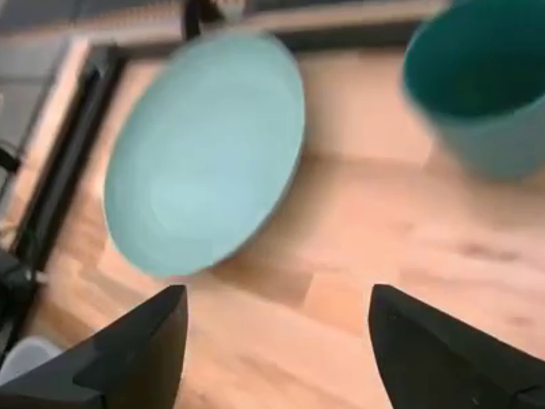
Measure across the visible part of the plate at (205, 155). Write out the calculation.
Actual span ≈ 24.9 cm
Edge pixels: (133, 264), (280, 44)
Span in the image = √((280 − 133)² + (264 − 44)²) = 265 px
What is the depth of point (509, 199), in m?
0.276
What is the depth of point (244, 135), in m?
0.432
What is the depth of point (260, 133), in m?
0.417
